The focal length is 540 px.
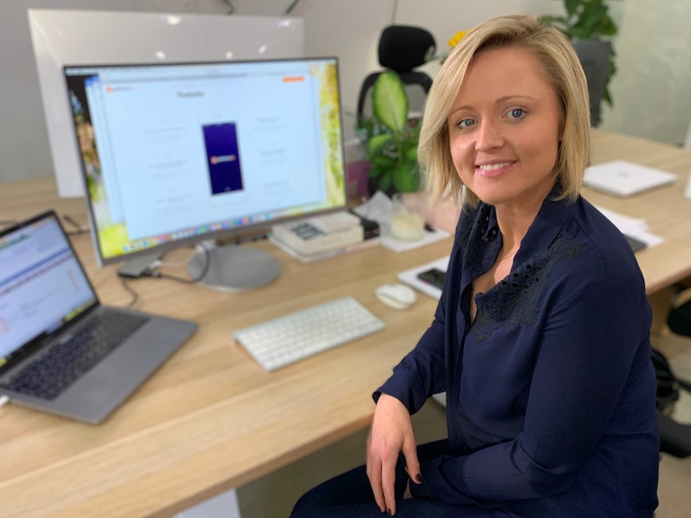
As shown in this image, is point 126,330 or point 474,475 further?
point 126,330

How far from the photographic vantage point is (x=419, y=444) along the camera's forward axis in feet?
3.47

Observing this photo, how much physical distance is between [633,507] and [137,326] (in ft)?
3.00

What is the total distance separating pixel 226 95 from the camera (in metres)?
1.16

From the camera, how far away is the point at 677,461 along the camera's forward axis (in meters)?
1.80

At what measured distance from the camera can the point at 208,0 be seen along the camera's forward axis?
2.55 metres

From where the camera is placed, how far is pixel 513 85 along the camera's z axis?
666mm

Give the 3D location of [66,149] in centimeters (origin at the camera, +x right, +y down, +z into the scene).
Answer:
(-71, -28, 137)

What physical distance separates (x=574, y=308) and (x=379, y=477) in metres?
0.43

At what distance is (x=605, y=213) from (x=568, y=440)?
113 cm

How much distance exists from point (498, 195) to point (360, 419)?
1.39ft

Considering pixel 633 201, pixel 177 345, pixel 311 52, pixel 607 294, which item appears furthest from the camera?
pixel 311 52

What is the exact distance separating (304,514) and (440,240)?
84cm

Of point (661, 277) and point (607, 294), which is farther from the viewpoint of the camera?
point (661, 277)

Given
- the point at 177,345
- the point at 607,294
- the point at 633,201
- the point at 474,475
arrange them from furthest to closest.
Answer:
the point at 633,201 → the point at 177,345 → the point at 474,475 → the point at 607,294

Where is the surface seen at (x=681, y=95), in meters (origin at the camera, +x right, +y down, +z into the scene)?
(2.75, -1.33, 4.39)

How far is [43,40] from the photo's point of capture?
1.25 m

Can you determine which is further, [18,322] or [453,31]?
[453,31]

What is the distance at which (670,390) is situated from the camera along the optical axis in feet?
4.37

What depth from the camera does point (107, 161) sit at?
1.07 metres

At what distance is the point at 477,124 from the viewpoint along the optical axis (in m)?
0.72

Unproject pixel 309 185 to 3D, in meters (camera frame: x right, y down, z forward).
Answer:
(-0.09, -0.18, 1.32)

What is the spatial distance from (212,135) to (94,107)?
0.24 metres
